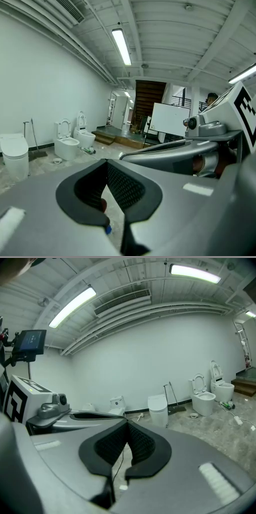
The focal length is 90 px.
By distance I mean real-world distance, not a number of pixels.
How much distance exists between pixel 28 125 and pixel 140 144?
10.869 feet

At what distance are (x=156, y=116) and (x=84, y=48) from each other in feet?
8.980

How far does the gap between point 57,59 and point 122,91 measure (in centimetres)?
422.6

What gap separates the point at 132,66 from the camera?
8.966ft

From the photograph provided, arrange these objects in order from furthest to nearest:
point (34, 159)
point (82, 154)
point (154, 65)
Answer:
point (154, 65) → point (82, 154) → point (34, 159)

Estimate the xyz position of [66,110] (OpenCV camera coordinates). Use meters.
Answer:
(-1.610, -0.438, 1.876)

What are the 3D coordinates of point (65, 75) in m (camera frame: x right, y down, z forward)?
(-1.470, -1.269, 1.524)

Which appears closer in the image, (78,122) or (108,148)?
(78,122)

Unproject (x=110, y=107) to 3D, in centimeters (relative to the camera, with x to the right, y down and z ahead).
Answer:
(-103.2, -119.5, 494.3)

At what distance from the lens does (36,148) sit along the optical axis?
1221mm

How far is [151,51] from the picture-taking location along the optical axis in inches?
70.29

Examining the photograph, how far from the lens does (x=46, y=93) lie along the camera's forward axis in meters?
1.199

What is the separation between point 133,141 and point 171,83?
2781 millimetres

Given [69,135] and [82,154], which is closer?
[69,135]

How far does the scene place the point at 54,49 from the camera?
0.955 m

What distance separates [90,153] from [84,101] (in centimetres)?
171.0

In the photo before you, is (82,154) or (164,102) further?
(164,102)

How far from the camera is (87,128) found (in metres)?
3.072

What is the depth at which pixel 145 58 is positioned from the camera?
2.138 meters

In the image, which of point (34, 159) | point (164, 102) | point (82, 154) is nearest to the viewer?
point (34, 159)

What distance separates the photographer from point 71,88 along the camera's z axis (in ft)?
5.995

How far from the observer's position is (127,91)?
16.083 feet

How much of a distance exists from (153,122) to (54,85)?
291.1 cm
